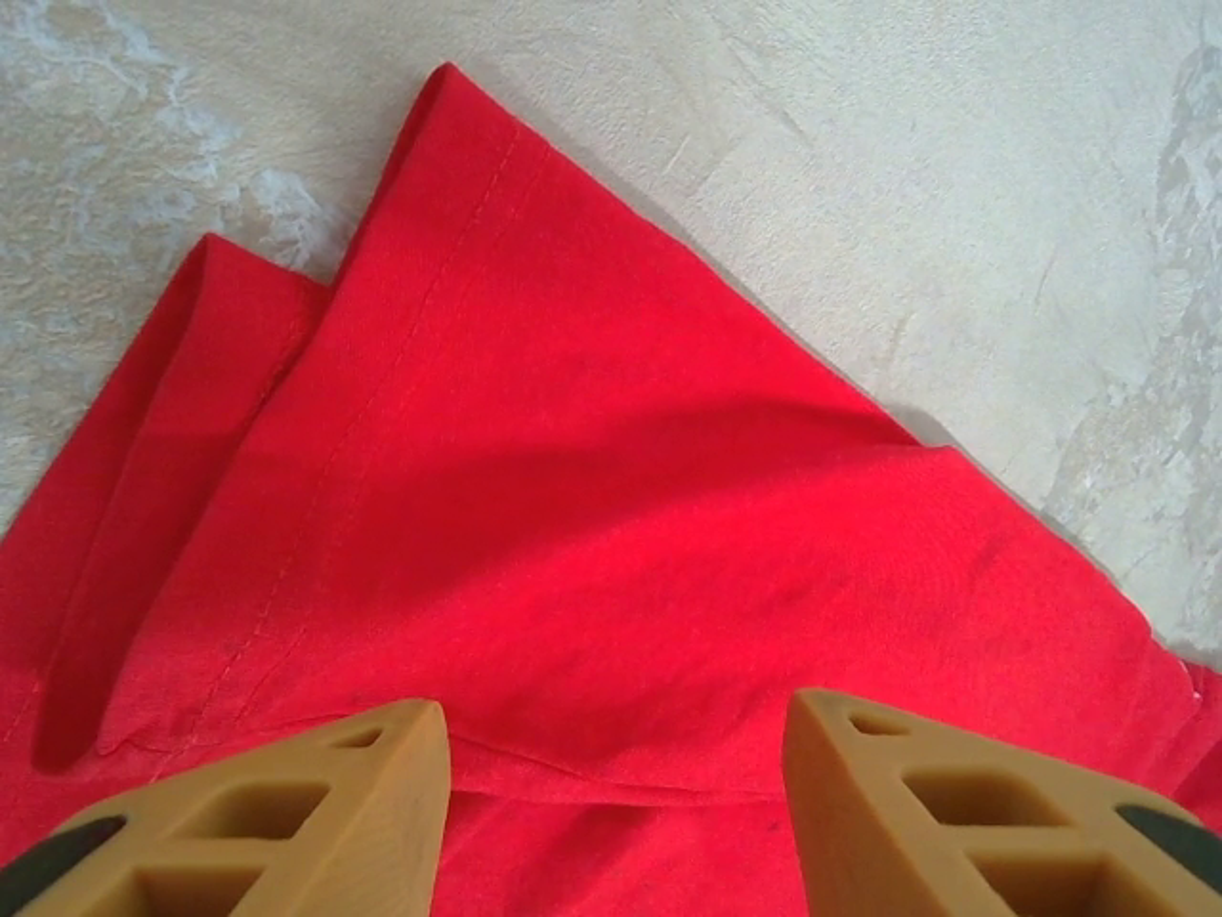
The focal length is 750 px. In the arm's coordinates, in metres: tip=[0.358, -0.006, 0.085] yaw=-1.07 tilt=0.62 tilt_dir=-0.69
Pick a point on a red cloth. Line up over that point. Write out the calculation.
Red cloth: at (573, 497)
Spot straight below the gripper: (441, 577)
Gap right in the picture ~ 0.031 m
Gap up in the picture ~ 0.009 m
Picture right, in the arm's axes = (cos(yaw), sin(yaw)) = (cos(-1.07), sin(-1.07)) = (0.480, -0.877)
Picture up, in the arm's axes = (-sin(yaw), cos(yaw)) = (0.877, 0.480)
Move = gap right * picture right + gap up * picture up = 0.031 * (0.480, -0.877) + 0.009 * (0.877, 0.480) = (0.023, -0.023) m
New position = tip + move = (0.358, -0.006) + (0.023, -0.023) = (0.381, -0.029) m
Distance to move = sqrt(0.023**2 + (-0.023)**2) = 0.033 m
Lined up to begin with (within 0.02 m)? 0.033 >= 0.02, so no
